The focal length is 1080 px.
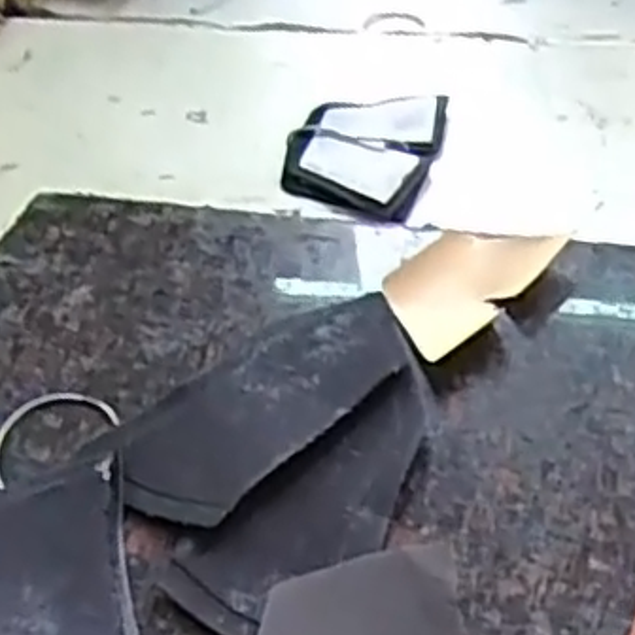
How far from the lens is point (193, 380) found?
0.432 meters

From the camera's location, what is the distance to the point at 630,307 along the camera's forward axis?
1.422 ft

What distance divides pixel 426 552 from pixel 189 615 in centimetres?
8.0

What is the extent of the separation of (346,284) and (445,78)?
0.199 m

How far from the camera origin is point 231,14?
27.79 inches

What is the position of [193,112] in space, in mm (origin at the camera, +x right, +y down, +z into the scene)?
(-71, -119, 624)

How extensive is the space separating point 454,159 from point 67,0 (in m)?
0.357

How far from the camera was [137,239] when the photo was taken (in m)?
0.508

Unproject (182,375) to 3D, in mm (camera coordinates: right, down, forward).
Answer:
(-55, 23, 441)

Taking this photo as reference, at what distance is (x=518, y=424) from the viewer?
40.1 cm

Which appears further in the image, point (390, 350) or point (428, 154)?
point (428, 154)

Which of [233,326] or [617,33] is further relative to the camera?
[617,33]

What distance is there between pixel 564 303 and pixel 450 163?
0.475ft

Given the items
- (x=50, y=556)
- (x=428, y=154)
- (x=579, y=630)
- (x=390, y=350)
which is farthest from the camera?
(x=428, y=154)

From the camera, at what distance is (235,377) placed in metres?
0.432

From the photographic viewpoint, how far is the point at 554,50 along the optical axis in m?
0.616

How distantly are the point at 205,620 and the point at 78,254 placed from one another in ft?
0.690

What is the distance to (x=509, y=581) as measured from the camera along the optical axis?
1.162ft

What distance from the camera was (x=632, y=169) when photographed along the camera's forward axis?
52.9 centimetres

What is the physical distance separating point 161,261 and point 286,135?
0.131m

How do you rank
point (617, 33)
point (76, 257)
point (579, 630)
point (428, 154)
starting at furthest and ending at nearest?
point (617, 33) → point (428, 154) → point (76, 257) → point (579, 630)

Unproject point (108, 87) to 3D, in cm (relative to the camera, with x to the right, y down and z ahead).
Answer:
(-12.6, -13.9, 65.4)

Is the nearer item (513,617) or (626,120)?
(513,617)
